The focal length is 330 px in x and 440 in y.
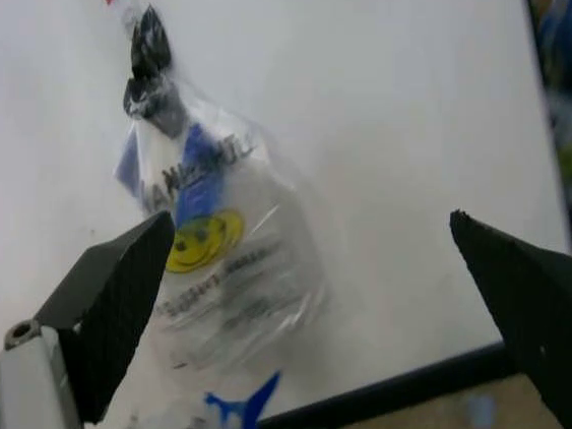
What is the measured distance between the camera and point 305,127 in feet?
1.638

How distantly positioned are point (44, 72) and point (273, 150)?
1.348 feet

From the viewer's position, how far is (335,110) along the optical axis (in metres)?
0.487

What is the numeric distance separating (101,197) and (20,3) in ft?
0.870

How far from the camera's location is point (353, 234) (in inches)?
20.80

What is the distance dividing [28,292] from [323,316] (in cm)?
61.6

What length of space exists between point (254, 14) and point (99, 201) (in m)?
0.376

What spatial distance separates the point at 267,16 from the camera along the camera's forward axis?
470 millimetres

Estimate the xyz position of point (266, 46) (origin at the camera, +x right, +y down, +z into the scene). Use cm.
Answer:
(-2.9, -18.5, 48.0)

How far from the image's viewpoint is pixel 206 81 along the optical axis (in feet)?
1.656

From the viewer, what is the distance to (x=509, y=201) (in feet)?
1.585

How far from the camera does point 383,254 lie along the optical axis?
529 millimetres

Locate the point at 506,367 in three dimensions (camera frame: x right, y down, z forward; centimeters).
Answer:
(35.9, 18.7, 53.9)

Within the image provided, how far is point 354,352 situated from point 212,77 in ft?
1.379

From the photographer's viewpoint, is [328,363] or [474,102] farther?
[328,363]

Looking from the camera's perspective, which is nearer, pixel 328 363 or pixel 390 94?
pixel 390 94

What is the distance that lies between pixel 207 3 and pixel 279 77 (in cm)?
13.4

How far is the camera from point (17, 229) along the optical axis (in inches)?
24.80

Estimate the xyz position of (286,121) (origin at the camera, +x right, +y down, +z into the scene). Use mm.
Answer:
(-1, -106, 501)

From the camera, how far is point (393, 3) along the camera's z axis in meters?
0.445

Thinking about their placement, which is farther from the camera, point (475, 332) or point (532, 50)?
point (475, 332)
